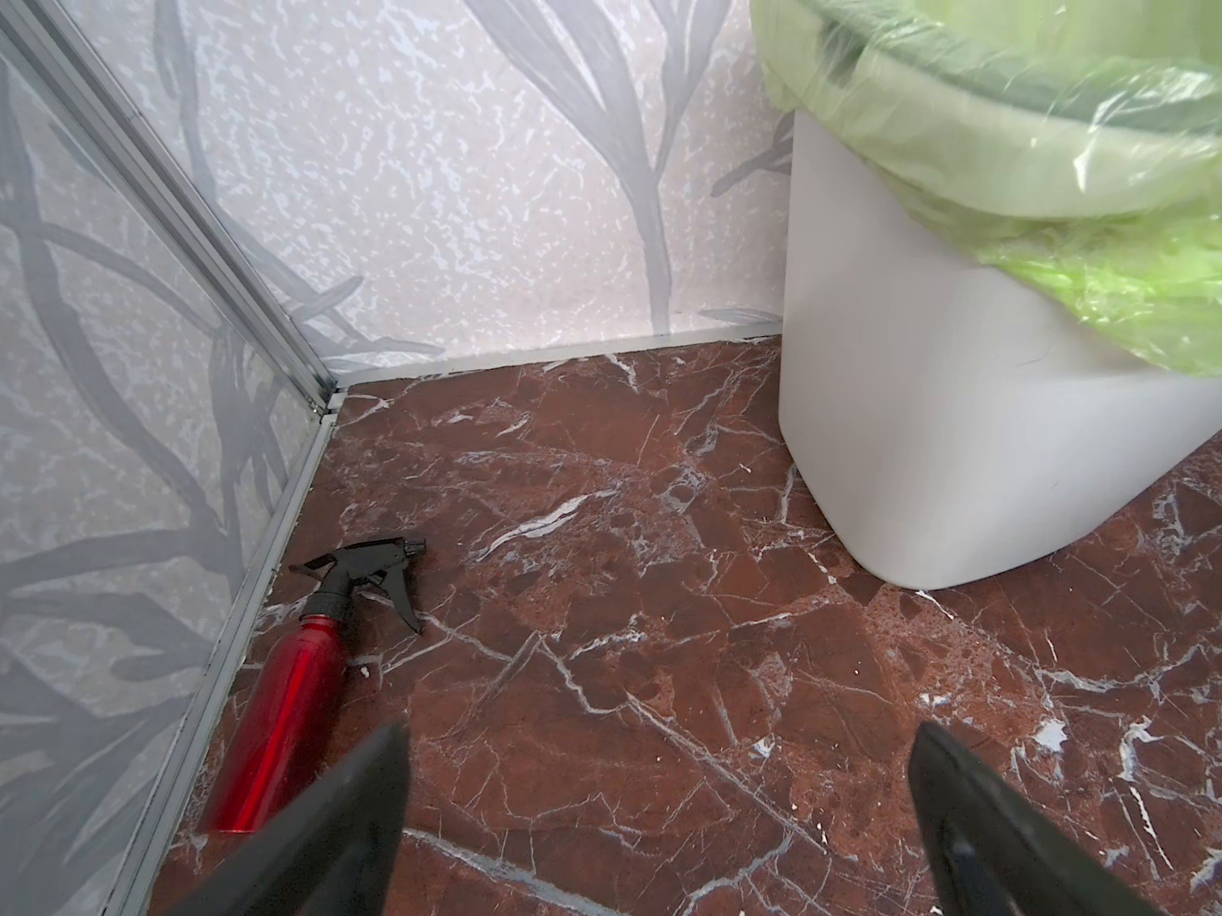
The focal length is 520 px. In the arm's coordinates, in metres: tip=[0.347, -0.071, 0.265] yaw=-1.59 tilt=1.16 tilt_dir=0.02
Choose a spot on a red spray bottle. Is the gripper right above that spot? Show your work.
Red spray bottle: pixel (268, 772)
Going straight down, the gripper lands at: (693, 871)
Gap right in the picture ~ -0.245 m
Gap up in the picture ~ 0.044 m
Picture right, in the arm's axes = (cos(yaw), sin(yaw)) = (cos(-1.59), sin(-1.59)) = (-0.019, -1.000)
Picture up, in the arm's axes = (-sin(yaw), cos(yaw)) = (1.000, -0.019)
Move = gap right * picture right + gap up * picture up = -0.245 * (-0.019, -1.000) + 0.044 * (1.000, -0.019) = (0.049, 0.244) m
Goal = tip + move = (0.347, -0.071) + (0.049, 0.244) = (0.396, 0.173) m
Distance to move = sqrt(0.049**2 + 0.244**2) = 0.249 m
Lined up (within 0.02 m)? 0.249 >= 0.02, so no
